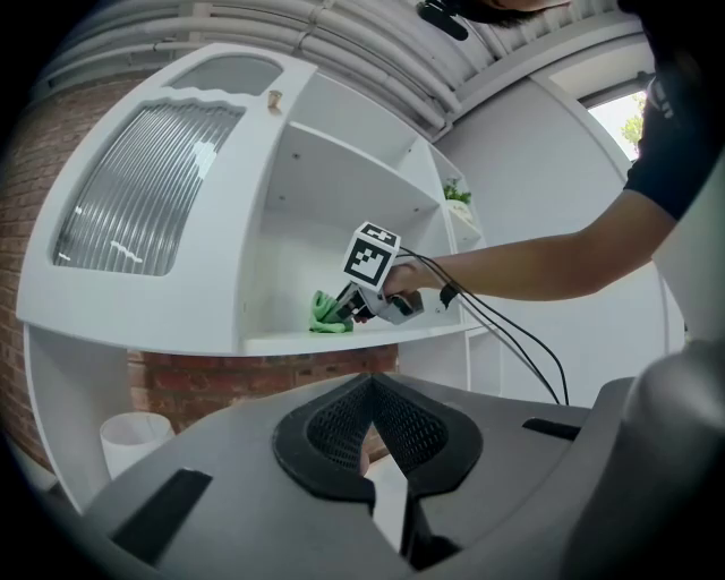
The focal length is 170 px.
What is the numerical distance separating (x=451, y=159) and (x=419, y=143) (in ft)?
2.667

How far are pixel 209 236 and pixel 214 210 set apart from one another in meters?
0.027

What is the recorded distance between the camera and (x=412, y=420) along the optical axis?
69 mm

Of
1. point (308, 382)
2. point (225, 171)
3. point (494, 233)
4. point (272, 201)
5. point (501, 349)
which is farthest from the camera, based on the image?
point (494, 233)

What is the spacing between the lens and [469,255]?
8.32 inches

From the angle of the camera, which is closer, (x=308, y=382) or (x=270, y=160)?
(x=270, y=160)

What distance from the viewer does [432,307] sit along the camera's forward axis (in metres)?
0.419

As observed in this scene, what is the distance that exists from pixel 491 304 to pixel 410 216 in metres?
0.423

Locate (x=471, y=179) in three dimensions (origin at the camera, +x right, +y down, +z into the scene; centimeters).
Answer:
(68.4, -70.7, 88.6)

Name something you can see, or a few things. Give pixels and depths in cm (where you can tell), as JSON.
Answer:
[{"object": "white bin", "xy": [134, 436]}, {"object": "brick wall", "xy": [262, 385], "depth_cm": 36.4}]

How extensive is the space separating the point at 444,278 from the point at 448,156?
134.8 cm

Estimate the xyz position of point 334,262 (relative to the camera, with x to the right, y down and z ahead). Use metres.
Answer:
(-0.086, -0.076, 0.474)

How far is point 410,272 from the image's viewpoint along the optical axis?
26.4 cm

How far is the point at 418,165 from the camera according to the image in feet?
1.570

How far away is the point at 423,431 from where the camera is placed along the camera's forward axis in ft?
0.204

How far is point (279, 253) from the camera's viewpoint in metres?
0.388

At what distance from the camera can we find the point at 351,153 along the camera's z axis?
264mm

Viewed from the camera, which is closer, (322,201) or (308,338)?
(308,338)
